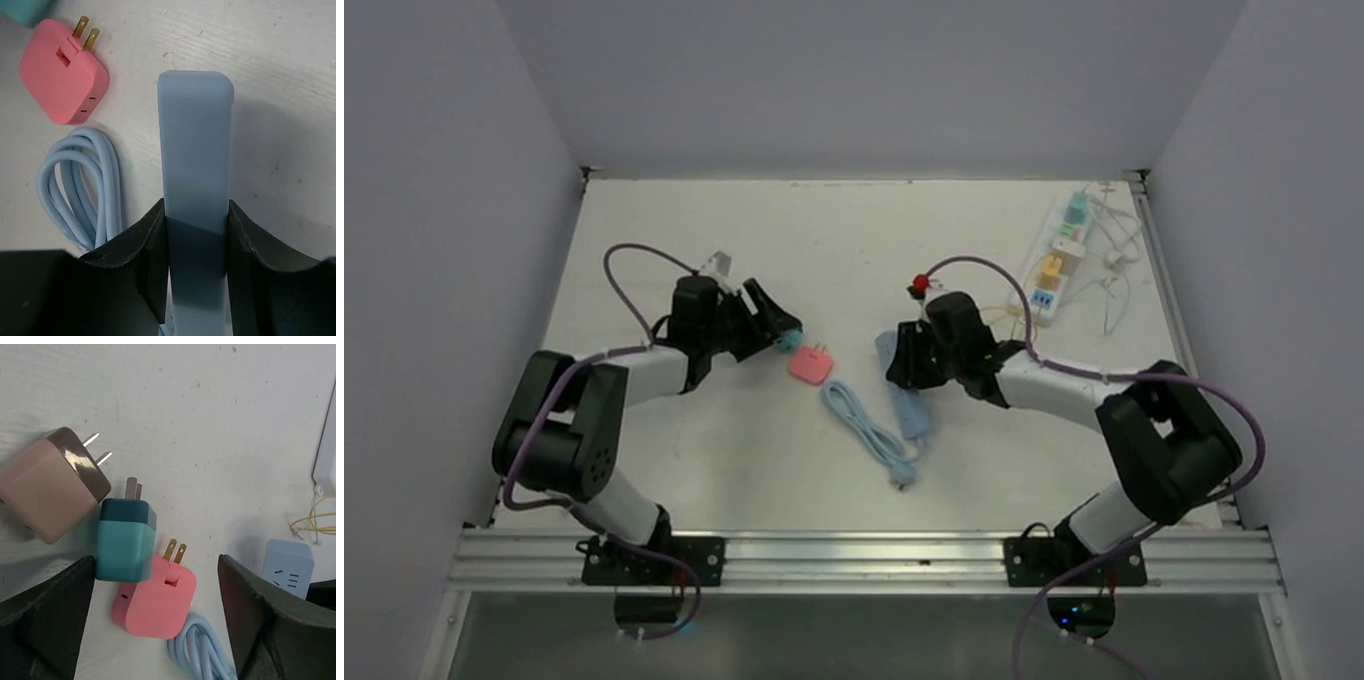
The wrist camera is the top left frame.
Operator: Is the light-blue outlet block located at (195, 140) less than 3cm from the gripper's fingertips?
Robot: no
